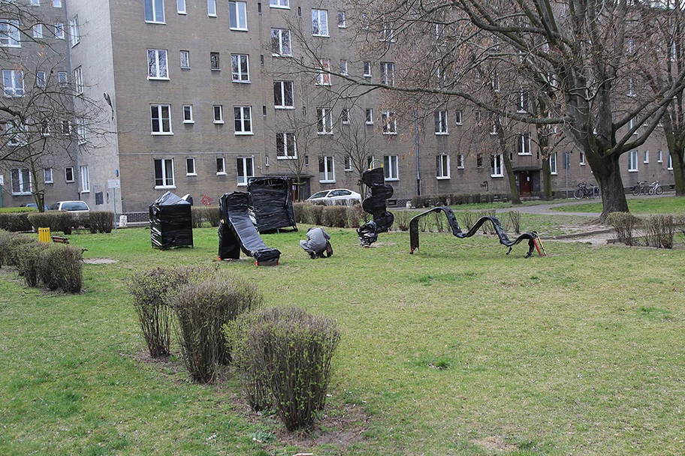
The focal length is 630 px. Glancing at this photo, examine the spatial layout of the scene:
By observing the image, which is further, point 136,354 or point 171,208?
point 171,208

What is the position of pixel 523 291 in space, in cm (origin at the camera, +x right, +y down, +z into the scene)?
(297, 104, 1030)

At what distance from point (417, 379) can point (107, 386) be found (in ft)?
9.74

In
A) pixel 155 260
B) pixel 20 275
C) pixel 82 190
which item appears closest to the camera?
pixel 20 275

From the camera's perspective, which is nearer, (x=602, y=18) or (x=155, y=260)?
(x=155, y=260)

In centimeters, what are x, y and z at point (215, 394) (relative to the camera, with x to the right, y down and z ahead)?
(-116, 153, 576)

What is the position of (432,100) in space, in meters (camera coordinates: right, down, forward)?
(3.15, -4.49, 22.03)

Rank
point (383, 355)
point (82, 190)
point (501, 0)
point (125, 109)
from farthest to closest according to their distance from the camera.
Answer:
point (82, 190) > point (125, 109) > point (501, 0) > point (383, 355)

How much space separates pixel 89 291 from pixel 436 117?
135ft

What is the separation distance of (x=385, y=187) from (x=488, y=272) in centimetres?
858

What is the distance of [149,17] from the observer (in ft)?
126

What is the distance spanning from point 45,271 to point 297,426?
8180 mm

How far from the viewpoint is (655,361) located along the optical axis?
20.3 ft

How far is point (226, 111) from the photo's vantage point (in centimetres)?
4084

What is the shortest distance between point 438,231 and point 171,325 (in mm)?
15292

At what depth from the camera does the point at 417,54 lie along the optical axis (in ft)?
79.5

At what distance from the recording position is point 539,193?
5125 centimetres

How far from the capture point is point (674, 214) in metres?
24.0

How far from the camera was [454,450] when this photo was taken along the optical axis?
442 cm

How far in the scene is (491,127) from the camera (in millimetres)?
26469

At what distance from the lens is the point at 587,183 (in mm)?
57156

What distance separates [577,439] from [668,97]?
678 inches
